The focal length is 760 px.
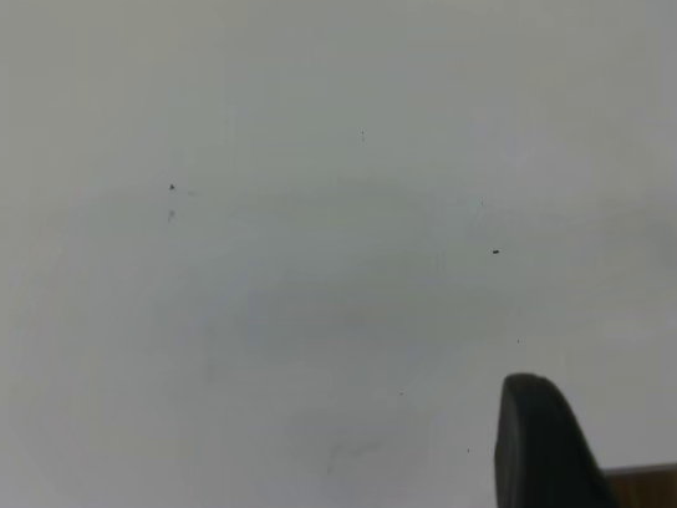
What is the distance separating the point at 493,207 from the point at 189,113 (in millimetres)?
215

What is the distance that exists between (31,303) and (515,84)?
0.345 metres

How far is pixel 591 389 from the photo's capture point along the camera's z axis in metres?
0.429

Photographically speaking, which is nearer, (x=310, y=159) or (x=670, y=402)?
(x=670, y=402)

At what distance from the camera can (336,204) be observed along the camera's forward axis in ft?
1.600

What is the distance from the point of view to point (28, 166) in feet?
1.673

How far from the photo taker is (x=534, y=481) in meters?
0.091

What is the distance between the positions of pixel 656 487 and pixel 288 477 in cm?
19.7

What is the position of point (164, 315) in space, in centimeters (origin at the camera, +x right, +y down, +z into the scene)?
(-10.5, 3.7, 45.9)

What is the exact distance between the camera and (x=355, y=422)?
0.426 m

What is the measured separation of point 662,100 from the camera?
1.679 ft

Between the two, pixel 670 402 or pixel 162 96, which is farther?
pixel 162 96

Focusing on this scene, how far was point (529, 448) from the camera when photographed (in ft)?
0.323

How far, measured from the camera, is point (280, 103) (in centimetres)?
52.4

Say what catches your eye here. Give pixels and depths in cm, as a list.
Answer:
- wooden strip [651, 503]: 40.8 cm

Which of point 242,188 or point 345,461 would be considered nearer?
point 345,461

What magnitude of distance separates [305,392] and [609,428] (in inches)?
6.61

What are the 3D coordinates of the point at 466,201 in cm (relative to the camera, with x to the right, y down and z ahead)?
(8.1, -3.4, 48.5)
